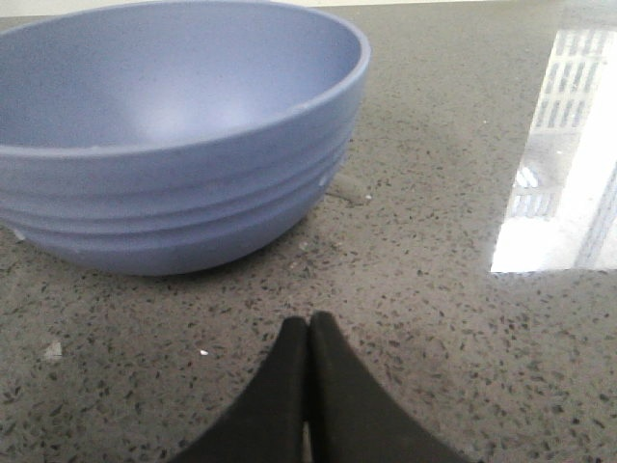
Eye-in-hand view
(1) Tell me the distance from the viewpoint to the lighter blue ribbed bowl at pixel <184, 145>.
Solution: 0.119 metres
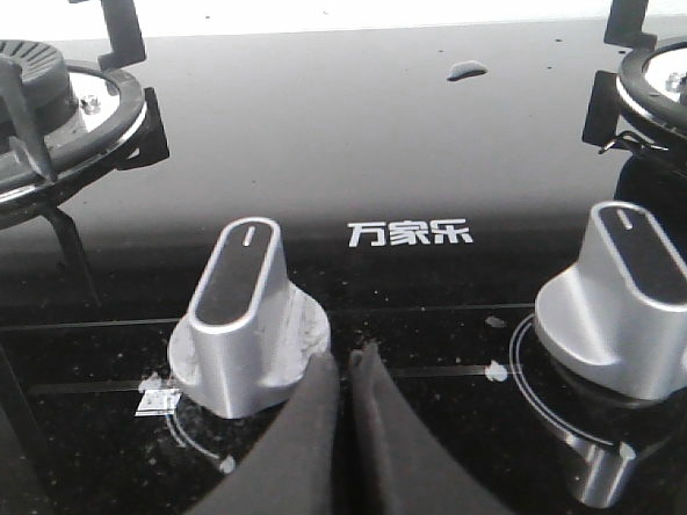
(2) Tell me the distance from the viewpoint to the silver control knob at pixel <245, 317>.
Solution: 0.129 metres
